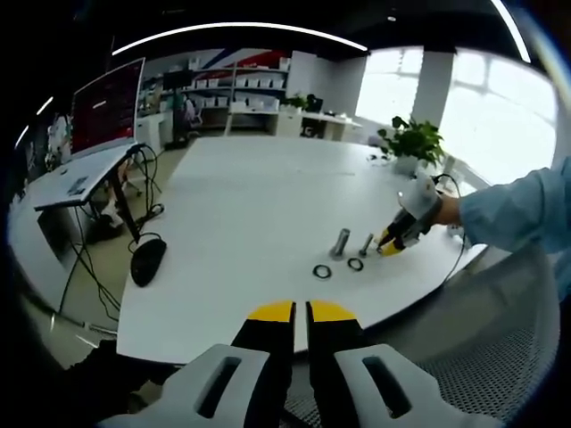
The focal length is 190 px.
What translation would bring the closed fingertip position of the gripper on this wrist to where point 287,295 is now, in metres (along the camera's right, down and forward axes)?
(-0.013, 0.080, 0.174)

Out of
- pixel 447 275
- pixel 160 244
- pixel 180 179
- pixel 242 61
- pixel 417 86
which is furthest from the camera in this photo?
pixel 242 61

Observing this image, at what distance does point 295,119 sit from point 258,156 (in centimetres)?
232.4

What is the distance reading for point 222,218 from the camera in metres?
0.437

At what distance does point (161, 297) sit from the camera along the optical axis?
24.4 cm

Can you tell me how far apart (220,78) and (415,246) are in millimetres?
5613

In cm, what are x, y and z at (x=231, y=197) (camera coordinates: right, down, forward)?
(-18.5, -5.6, 51.2)

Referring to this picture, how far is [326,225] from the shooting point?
47.0 centimetres

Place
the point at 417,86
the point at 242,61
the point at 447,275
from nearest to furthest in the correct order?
the point at 447,275, the point at 417,86, the point at 242,61

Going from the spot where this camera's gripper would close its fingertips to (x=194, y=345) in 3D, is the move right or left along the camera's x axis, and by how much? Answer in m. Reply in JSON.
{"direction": "left", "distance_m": 0.146}

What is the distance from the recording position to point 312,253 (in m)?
0.385

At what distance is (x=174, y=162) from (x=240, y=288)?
10.562ft

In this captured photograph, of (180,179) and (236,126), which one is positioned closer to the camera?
(180,179)

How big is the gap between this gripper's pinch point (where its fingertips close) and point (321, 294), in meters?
0.206

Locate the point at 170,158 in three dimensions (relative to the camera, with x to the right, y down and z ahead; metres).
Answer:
(-2.307, -1.085, 2.787)

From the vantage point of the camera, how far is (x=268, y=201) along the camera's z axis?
0.523 metres

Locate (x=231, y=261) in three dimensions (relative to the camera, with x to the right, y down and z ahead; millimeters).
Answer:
(-124, 84, 338)

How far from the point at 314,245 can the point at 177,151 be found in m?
3.909

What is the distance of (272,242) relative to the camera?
15.64 inches

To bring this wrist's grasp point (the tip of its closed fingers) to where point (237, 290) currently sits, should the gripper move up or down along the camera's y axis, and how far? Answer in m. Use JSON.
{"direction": "down", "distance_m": 0.072}

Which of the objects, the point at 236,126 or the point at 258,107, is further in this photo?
the point at 236,126

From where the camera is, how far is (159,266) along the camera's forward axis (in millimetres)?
290

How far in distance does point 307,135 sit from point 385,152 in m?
2.715

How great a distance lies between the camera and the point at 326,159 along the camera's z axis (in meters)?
0.913

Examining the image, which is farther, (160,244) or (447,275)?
(447,275)

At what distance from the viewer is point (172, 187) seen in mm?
521

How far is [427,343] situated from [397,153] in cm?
97.0
